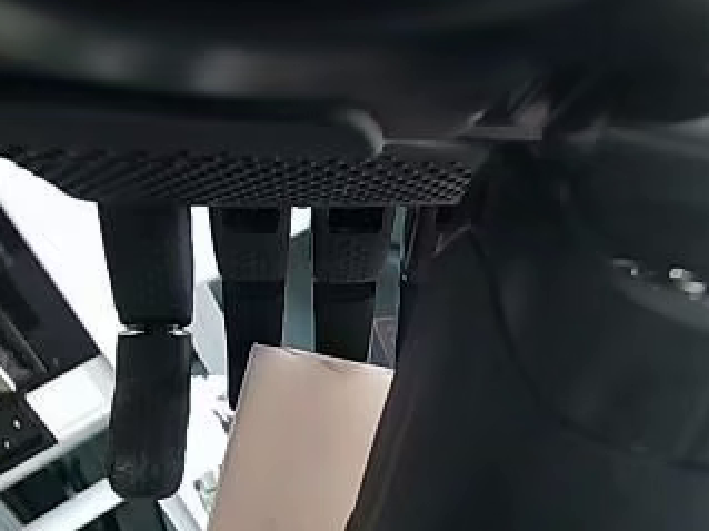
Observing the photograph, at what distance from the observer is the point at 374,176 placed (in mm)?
90

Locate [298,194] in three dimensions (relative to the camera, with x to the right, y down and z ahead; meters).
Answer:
(-0.008, -0.010, 0.096)

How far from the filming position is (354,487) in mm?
150

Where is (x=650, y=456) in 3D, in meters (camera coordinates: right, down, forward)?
(0.030, 0.019, 0.069)

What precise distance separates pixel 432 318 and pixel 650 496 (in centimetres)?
2.9

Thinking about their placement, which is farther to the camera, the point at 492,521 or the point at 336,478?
the point at 336,478

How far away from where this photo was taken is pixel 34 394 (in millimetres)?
1246

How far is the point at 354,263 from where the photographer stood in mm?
165

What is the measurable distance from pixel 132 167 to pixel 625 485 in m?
0.07

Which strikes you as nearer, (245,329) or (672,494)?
(672,494)

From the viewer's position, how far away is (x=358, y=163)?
0.279 ft

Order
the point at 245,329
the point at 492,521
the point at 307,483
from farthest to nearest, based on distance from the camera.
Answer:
1. the point at 245,329
2. the point at 307,483
3. the point at 492,521

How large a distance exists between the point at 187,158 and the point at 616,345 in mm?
54

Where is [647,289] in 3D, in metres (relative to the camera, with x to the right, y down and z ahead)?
(0.027, 0.003, 0.066)

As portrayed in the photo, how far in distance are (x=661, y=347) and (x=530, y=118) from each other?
2.5cm

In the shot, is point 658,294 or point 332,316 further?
point 332,316

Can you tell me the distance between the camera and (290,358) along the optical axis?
6.50 inches

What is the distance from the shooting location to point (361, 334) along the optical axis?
17.8cm

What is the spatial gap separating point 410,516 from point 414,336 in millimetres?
22

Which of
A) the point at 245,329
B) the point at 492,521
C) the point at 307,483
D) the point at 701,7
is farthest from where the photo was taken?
the point at 245,329

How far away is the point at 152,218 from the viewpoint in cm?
12.9

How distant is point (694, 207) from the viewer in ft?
0.22

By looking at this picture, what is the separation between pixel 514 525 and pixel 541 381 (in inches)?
0.68
